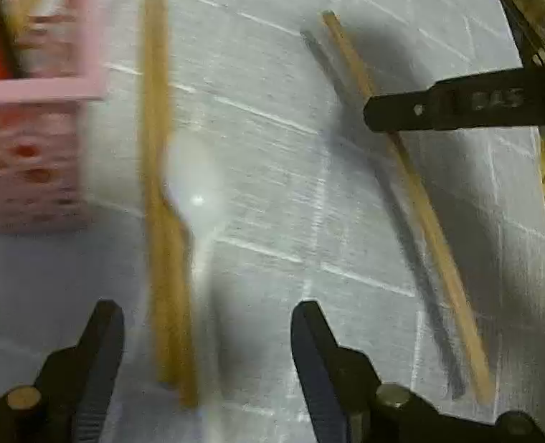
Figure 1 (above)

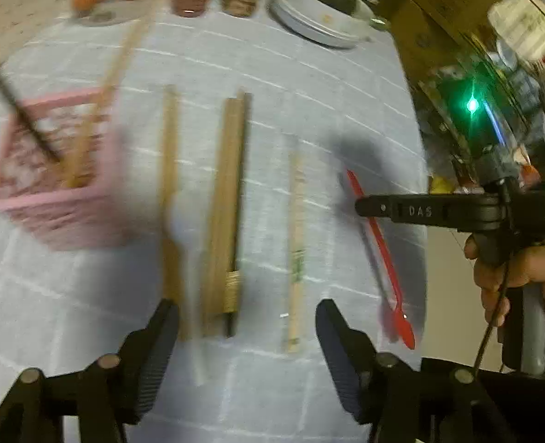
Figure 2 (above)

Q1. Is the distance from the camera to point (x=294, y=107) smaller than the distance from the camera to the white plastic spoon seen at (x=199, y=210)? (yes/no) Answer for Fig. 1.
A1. No

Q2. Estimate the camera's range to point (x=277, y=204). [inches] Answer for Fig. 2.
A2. 10.3

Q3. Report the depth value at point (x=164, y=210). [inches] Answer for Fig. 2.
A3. 8.8

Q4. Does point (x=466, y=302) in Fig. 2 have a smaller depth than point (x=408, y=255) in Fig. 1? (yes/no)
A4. No

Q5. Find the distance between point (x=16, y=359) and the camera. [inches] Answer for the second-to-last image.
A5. 5.7

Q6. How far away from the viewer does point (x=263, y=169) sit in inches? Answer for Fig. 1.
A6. 8.6

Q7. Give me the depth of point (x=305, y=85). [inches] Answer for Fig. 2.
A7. 13.4

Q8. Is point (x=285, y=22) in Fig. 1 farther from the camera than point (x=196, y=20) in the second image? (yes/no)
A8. No

